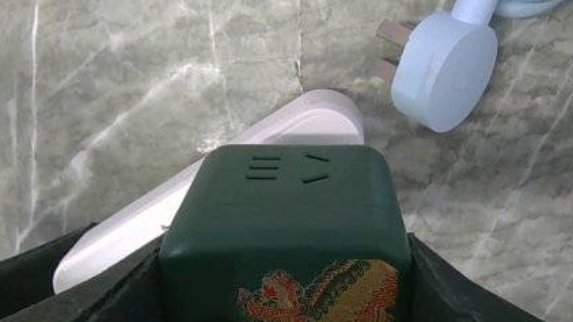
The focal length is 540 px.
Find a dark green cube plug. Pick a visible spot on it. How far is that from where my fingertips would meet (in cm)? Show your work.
Where the fingertips would meet: pixel (288, 246), depth: about 14.9 cm
Dark green cube plug: pixel (287, 258), depth: about 11.4 cm
Forward = object depth - fingertip depth = 11.4 - 14.9 = -3.5 cm
Right of the fingertips: about 0.1 cm
Down from the fingertips: about -0.2 cm
Distance = sqrt(forward^2 + right^2 + down^2) = sqrt((-3.5)^2 + 0.1^2 + (-0.2)^2) = 3.5 cm
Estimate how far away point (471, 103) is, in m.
0.182
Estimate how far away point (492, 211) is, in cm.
20.4
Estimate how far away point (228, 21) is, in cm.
21.0
